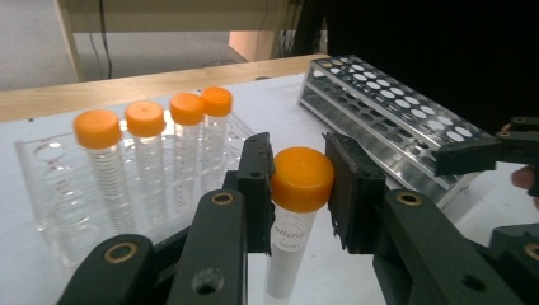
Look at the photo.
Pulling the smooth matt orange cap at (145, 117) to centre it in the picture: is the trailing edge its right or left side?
left
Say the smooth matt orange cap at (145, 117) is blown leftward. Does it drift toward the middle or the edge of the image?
the edge
